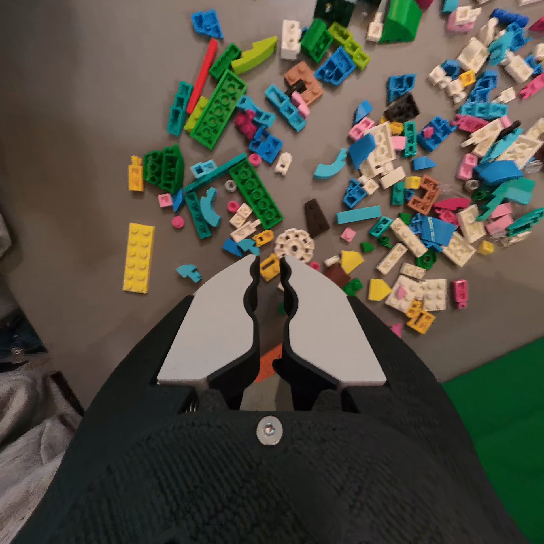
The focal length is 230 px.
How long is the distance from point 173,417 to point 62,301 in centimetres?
17.3

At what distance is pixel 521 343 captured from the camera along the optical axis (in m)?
0.185

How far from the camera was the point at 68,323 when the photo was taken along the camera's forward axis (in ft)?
0.551

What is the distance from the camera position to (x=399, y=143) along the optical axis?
0.516 ft

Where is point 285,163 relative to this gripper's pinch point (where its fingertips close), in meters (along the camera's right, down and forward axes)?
(0.010, -0.067, 0.014)

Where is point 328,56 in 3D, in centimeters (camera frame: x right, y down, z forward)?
(3.9, -14.7, 15.5)

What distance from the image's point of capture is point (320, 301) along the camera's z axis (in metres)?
0.092

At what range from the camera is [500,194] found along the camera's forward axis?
15.6cm

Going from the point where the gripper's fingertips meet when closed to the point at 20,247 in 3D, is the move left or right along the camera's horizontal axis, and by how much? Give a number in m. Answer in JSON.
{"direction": "left", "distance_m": 0.176}

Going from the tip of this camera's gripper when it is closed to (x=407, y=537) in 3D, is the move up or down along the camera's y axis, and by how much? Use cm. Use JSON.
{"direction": "down", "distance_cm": 5.1}

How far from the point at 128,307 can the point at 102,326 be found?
0.079 feet

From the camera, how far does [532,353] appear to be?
17.3cm

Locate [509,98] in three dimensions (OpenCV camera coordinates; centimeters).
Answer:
(16.6, -12.1, 15.9)

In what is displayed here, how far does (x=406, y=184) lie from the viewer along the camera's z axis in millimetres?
162

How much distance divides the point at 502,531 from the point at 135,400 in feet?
0.259

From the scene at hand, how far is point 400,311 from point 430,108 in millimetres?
148

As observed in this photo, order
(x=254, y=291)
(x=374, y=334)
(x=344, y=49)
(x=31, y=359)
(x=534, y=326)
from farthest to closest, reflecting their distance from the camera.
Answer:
(x=31, y=359) > (x=534, y=326) > (x=344, y=49) > (x=254, y=291) > (x=374, y=334)

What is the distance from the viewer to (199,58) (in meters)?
0.151

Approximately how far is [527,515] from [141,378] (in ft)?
0.551

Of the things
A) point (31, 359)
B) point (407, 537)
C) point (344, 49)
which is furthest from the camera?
point (31, 359)

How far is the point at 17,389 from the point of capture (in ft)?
0.604

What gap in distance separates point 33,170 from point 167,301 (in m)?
0.125

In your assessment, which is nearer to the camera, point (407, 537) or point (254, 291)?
point (407, 537)

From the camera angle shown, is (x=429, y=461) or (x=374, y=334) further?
(x=374, y=334)

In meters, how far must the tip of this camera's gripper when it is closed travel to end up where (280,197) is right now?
0.050

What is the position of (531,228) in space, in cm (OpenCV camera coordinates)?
(19.7, -3.3, 17.3)

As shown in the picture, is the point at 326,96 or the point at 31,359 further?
the point at 31,359
